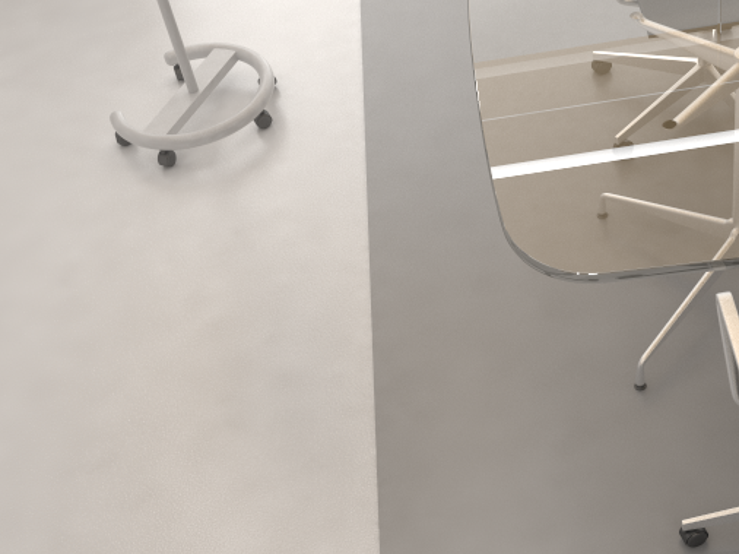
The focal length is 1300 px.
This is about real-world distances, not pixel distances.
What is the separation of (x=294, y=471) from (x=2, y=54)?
2425 mm

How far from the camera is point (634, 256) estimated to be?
8.15 feet

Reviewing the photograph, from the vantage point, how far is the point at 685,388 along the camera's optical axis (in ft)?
10.3

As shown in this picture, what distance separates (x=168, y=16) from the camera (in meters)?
4.12

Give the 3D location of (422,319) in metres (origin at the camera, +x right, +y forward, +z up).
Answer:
(0.14, 3.50, -0.11)

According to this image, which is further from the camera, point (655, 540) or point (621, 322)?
point (621, 322)

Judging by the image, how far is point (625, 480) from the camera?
298 centimetres

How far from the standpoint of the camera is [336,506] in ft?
10.2

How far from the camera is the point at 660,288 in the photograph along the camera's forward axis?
342 centimetres

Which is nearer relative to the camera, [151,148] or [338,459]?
[338,459]

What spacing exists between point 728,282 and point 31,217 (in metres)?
2.15

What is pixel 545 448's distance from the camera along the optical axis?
10.2ft

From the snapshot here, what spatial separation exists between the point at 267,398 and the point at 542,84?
1097mm

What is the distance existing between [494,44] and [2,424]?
5.37ft

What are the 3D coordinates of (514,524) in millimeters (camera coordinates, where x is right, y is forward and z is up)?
(335, 2950, -570)

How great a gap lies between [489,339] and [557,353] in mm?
188

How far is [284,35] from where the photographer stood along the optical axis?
15.3 ft

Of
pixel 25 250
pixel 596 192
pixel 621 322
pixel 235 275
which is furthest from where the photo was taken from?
pixel 25 250

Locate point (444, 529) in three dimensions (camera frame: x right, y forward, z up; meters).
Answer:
(0.17, 2.98, -0.59)

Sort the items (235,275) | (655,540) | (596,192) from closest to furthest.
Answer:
(596,192) < (655,540) < (235,275)

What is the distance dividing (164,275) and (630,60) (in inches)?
61.4

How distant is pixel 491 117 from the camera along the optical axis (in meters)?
2.89

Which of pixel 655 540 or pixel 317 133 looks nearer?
pixel 655 540
